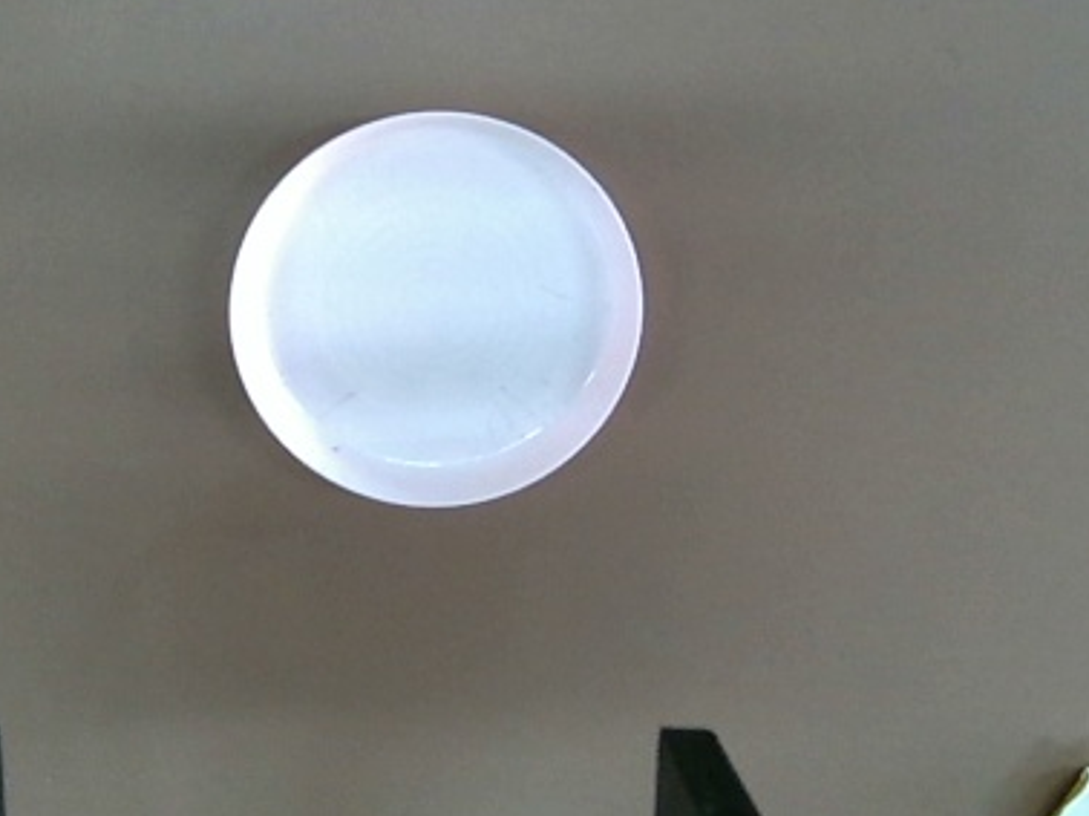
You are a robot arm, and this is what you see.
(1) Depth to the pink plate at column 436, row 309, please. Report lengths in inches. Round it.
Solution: Around 20 inches.
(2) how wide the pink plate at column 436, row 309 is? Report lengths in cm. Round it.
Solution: The pink plate at column 436, row 309: about 19 centimeters.
